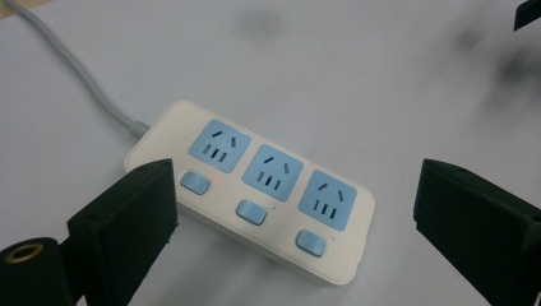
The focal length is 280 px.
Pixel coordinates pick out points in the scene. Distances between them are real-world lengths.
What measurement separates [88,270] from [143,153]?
0.135 metres

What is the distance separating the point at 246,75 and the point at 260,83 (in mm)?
16

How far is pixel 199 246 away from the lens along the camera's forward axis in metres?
0.191

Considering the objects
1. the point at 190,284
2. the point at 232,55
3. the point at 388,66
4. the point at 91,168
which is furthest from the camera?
the point at 388,66

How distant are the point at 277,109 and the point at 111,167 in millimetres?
145

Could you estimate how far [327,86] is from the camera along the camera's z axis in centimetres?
27.8

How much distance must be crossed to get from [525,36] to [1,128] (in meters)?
0.586

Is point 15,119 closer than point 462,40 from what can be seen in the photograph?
Yes

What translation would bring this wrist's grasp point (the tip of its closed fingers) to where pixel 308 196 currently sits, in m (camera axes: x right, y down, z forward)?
(0.016, 0.022, 0.074)

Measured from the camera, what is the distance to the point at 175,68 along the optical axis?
0.261 m

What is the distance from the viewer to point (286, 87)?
10.59 inches

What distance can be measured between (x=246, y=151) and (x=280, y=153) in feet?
0.078

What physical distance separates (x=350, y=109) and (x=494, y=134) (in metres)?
0.154

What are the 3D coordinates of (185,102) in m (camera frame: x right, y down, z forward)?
(-0.065, -0.039, 0.210)

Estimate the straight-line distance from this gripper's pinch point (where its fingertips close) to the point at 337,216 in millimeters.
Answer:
86

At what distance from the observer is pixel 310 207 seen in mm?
185

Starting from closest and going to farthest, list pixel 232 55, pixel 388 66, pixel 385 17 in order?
pixel 232 55, pixel 388 66, pixel 385 17

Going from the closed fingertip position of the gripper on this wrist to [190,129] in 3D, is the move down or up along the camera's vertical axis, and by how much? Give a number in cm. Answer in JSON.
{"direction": "up", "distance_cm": 2.5}

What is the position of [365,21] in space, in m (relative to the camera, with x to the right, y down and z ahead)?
(0.116, -0.162, 0.337)

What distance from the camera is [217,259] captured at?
0.189m

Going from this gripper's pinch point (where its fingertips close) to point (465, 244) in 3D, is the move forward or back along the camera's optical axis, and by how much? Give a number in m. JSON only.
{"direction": "back", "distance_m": 0.036}

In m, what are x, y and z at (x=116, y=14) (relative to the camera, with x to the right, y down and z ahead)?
(-0.159, -0.143, 0.283)

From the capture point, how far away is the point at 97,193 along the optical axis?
7.81 inches

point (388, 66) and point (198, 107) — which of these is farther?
point (388, 66)

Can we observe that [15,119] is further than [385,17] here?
No

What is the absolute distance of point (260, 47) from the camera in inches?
11.39

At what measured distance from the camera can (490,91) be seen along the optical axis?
0.310m
